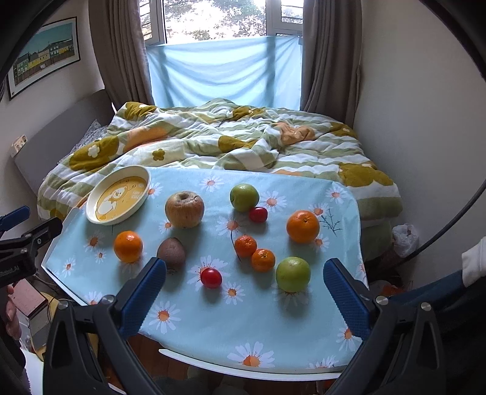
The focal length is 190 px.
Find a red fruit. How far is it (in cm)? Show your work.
Position in the image: (258, 214)
Edge pixels: (248, 214), (267, 214)
Size in the image = 267 − 248 = 19 px
Real size ≈ 3.5 cm
Depth = focal length × real size / size in the image = 190 × 3.5 / 19 = 35.0 cm
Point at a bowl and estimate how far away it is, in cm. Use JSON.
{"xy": [120, 194], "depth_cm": 41.7}
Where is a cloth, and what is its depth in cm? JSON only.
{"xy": [338, 74], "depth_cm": 103.9}
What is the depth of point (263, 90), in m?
1.359
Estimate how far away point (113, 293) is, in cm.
25.2
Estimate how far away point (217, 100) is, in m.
1.290
